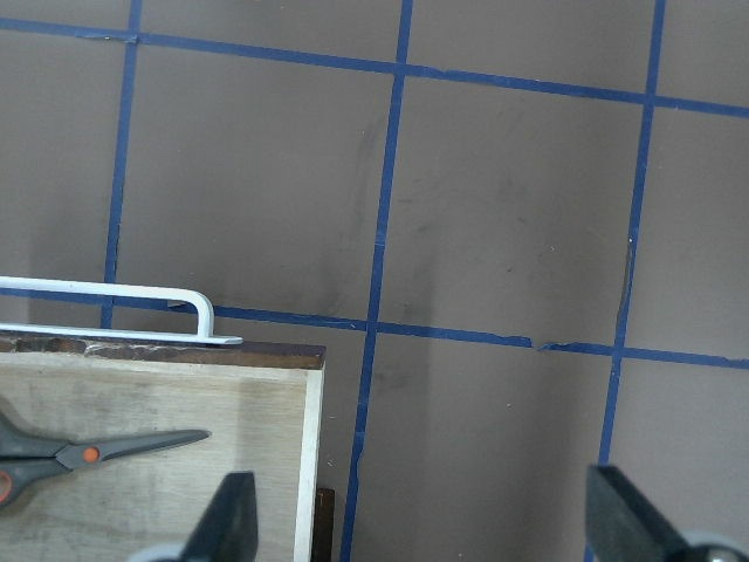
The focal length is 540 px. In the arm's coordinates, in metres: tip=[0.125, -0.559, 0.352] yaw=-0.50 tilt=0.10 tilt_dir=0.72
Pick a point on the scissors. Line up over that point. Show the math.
Scissors: at (29, 457)
Going straight down, the gripper lands at: (379, 343)
Gap right in the image ≈ -0.239 m
Gap up in the image ≈ -0.055 m
Image right, in the arm's axes = (cos(yaw), sin(yaw)) = (cos(-0.50), sin(-0.50)) = (0.878, -0.479)
Image up, in the arm's axes = (-sin(yaw), cos(yaw)) = (0.479, 0.878)
Move = gap right · image right + gap up · image up = -0.239 · (0.878, -0.479) + (-0.055) · (0.479, 0.878) = (-0.236, 0.066) m
New position = tip + move = (0.125, -0.559) + (-0.236, 0.066) = (-0.111, -0.493) m
Distance to move = √((-0.236)² + 0.066²) = 0.245 m
Lined up to begin with (within 0.02 m)? 0.245 ≥ 0.02, so no
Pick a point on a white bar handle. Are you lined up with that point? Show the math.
White bar handle: at (189, 297)
Going straight down, the gripper lands at: (379, 343)
Gap right in the image ≈ -0.125 m
Gap up in the image ≈ 0.050 m
Image right, in the arm's axes = (cos(yaw), sin(yaw)) = (cos(-0.50), sin(-0.50)) = (0.878, -0.479)
Image up, in the arm's axes = (-sin(yaw), cos(yaw)) = (0.479, 0.878)
Move = gap right · image right + gap up · image up = -0.125 · (0.878, -0.479) + 0.050 · (0.479, 0.878) = (-0.086, 0.104) m
New position = tip + move = (0.125, -0.559) + (-0.086, 0.104) = (0.039, -0.455) m
Distance to move = √((-0.086)² + 0.104²) = 0.135 m
Lined up (within 0.02 m)? 0.135 ≥ 0.02, so no
